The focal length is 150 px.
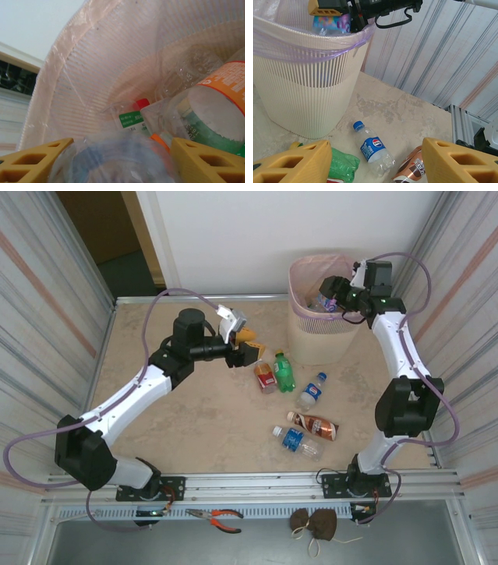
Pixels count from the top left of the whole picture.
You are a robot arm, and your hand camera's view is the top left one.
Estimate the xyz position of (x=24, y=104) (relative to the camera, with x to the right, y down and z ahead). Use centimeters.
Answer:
(-53.1, 7.7, 81.3)

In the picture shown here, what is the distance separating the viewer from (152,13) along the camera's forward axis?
154 millimetres

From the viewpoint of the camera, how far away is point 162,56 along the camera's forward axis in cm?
21.3

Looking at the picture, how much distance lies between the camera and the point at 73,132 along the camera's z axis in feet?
0.610

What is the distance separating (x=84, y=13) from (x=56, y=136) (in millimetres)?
139

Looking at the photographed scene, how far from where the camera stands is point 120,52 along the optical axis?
7.95 inches

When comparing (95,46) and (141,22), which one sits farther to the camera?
(95,46)

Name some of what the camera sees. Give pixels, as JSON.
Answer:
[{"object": "bottle", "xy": [114, 164]}]

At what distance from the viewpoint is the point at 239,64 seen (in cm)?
12.3

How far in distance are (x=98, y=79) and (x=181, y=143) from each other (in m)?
0.161

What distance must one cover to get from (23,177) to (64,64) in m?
0.154

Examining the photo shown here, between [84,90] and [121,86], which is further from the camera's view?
[121,86]

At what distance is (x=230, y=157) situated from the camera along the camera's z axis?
0.220ft

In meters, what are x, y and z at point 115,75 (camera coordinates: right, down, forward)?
(-0.009, -0.023, 0.233)

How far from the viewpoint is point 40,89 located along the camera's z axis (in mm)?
173

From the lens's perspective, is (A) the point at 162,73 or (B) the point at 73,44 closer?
(B) the point at 73,44

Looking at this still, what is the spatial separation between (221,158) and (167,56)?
0.165 meters

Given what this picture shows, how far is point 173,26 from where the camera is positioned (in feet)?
0.551
